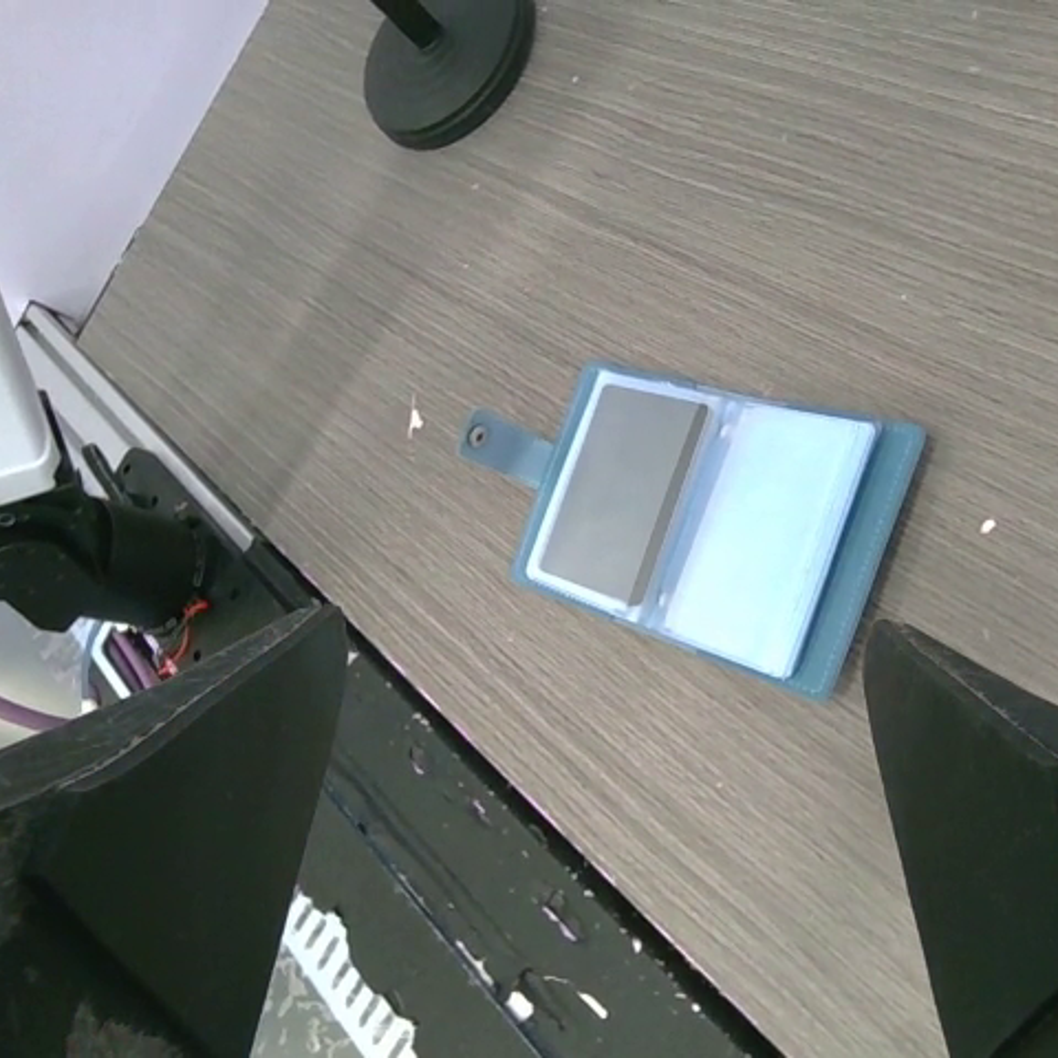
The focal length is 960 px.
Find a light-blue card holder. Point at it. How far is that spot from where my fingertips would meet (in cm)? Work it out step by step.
Where the fingertips would meet: at (594, 641), depth: about 14.9 cm
Light-blue card holder: at (741, 571), depth: about 35.4 cm
Forward = object depth - fingertip depth = 35.4 - 14.9 = 20.5 cm
Right of the fingertips: about 5.0 cm
Down from the fingertips: about -0.2 cm
Straight-line distance = sqrt(forward^2 + right^2 + down^2) = sqrt(20.5^2 + 5.0^2 + (-0.2)^2) = 21.1 cm
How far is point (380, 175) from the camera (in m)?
0.54
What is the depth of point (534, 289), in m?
0.46
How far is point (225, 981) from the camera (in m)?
0.11
